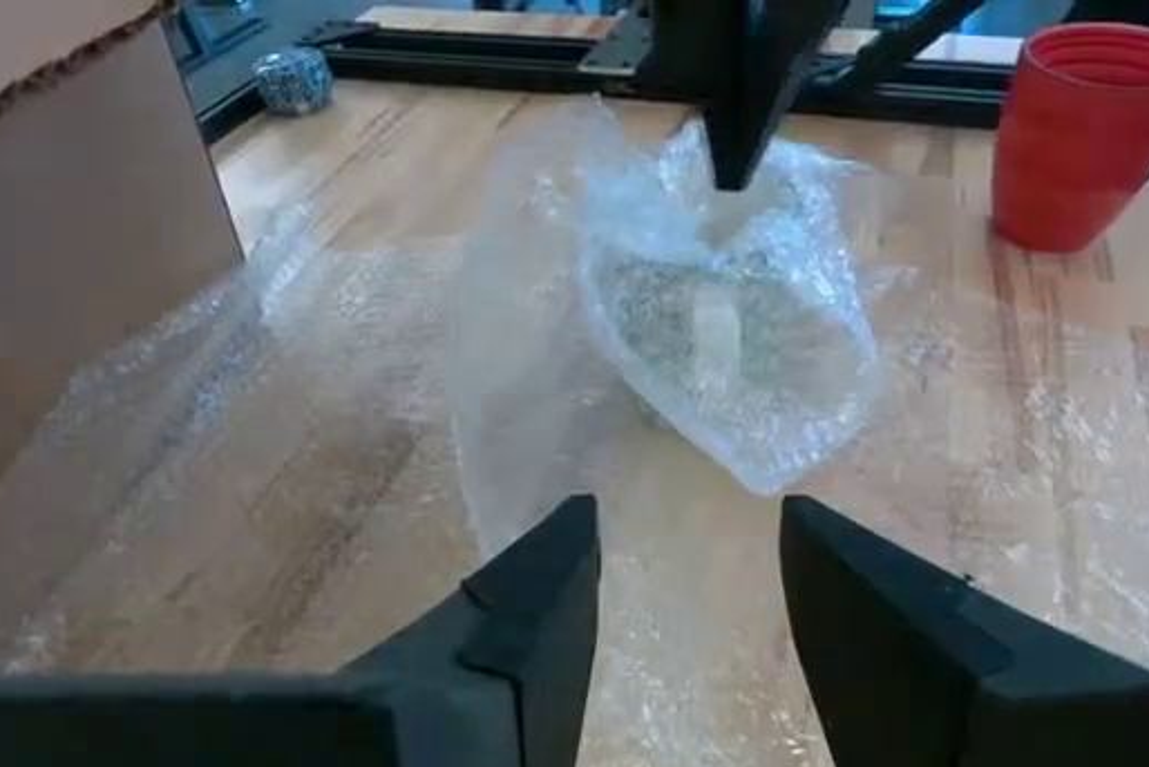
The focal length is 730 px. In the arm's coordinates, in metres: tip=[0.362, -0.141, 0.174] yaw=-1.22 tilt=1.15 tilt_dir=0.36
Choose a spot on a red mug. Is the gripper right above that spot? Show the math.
Red mug: at (1091, 130)
Going straight down, the gripper lands: below the image
Offset right in the image ≈ 0.226 m
Offset up in the image ≈ 0.300 m
Image right, in the arm's axes = (cos(yaw), sin(yaw)) = (cos(-1.22), sin(-1.22)) = (0.344, -0.939)
Image up, in the arm's axes = (-sin(yaw), cos(yaw)) = (0.939, 0.344)
Move = offset right × image right + offset up × image up = 0.226 × (0.344, -0.939) + 0.300 × (0.939, 0.344) = (0.359, -0.109) m
Goal = tip + move = (0.362, -0.141) + (0.359, -0.109) = (0.721, -0.250) m
Distance to move = √(0.359² + (-0.109)²) = 0.375 m
Lined up (within 0.02 m)? 0.375 ≥ 0.02, so no
